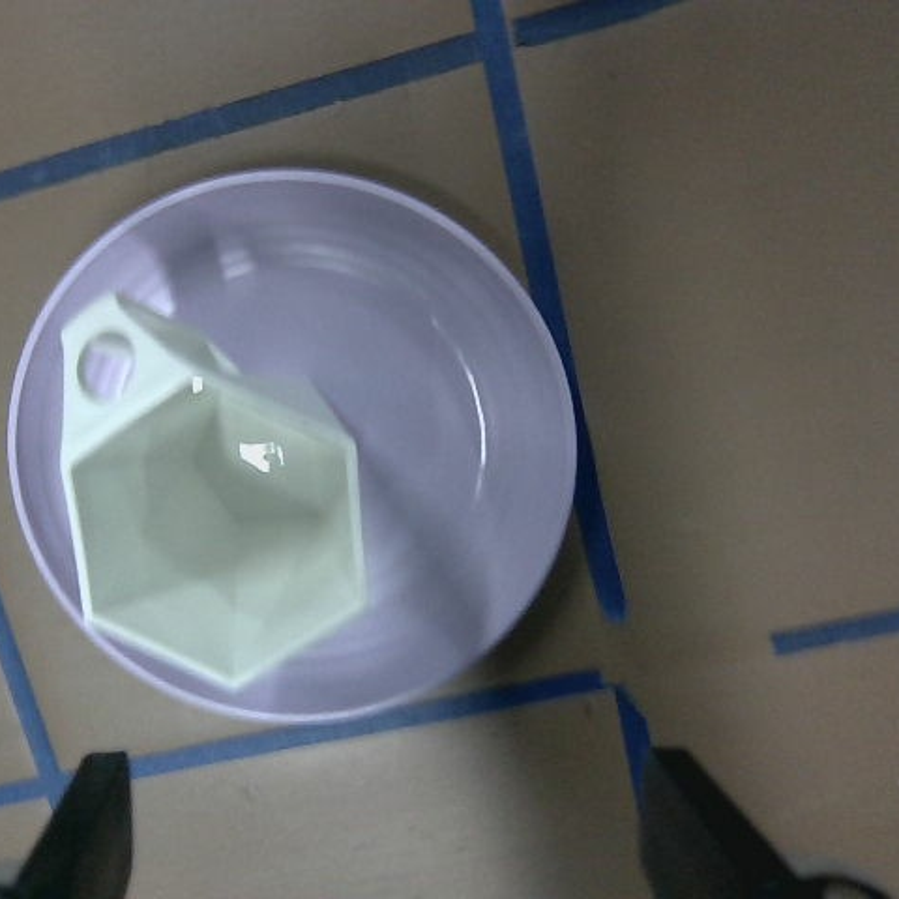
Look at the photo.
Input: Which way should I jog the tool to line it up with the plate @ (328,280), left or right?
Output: left
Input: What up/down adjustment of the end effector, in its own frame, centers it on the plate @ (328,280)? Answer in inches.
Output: 4.1 up
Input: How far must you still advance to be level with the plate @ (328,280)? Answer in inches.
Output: 6.3
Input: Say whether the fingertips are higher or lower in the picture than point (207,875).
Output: higher
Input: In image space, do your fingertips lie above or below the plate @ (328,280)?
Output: below
